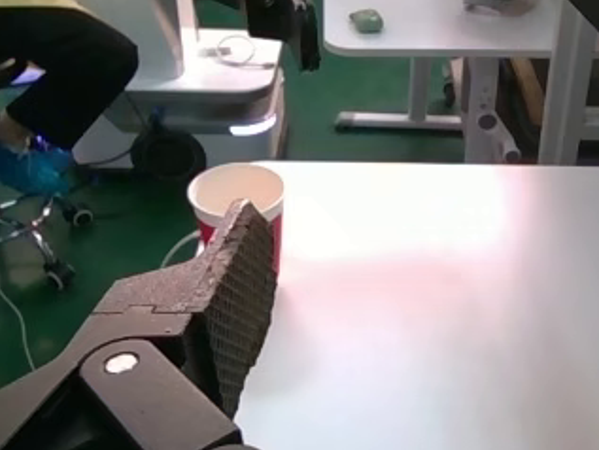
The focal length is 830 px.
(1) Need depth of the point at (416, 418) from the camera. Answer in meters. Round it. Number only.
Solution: 0.68
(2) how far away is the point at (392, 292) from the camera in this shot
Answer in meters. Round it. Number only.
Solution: 0.81
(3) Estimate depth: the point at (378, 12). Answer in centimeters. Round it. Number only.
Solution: 152
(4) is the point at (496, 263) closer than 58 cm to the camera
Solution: No
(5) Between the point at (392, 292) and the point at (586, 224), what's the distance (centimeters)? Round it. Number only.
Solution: 24
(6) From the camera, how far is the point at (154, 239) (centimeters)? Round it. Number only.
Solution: 227
